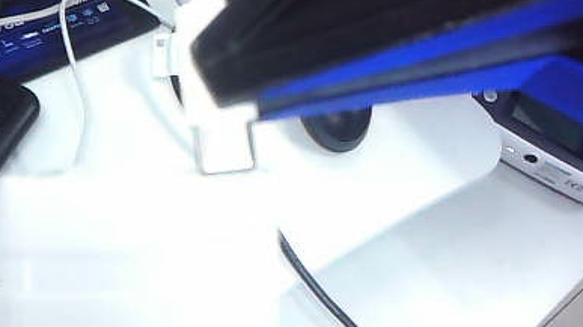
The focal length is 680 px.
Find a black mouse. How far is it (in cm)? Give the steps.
Pixel: (336, 131)
Opposite edges: (312, 137), (367, 127)
Apparent size = √((367 - 312)² + (137 - 127)²) = 56 px
Actual size ≈ 4.3 cm
Depth = focal length · actual size / apparent size = 680 · 4.3 / 56 = 52.2 cm
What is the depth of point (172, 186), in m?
0.094
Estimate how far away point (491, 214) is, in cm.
57.7
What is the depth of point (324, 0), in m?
0.095
